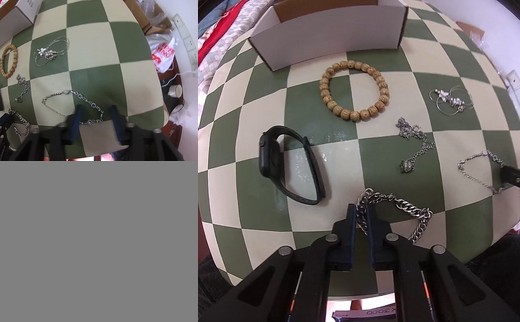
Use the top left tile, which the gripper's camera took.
(1) What's the distance from my viewpoint to the spot at 79,68 in millimetres? No need to be exact.
Solution: 126 mm
(2) Let me check the distance from the spot at 67,76 to the spot at 90,120. [millimetres] No need to be exact.
Solution: 70 mm
(3) Now find how far the spot at 79,68 is from the spot at 69,147. [millimetres] No need to be exact.
Solution: 127 mm
(4) i need the depth for the spot at 152,118
[millimetres] No need to be exact.
Solution: 123 mm
(5) Along the viewing direction, how far away is the spot at 90,120 in millimetres? No need to be exact.
Solution: 120 mm
(6) Tell me how far into the scene the spot at 67,76 sits, measured from the camera. [millimetres] No need to be exact.
Solution: 124 mm
(7) What distance separates the spot at 69,147 from the camera in millimetres? No need to be exact.
Solution: 114 mm
(8) Give me the range from the camera to the spot at 92,98. [millimetres] No need to be exact.
Solution: 123 mm
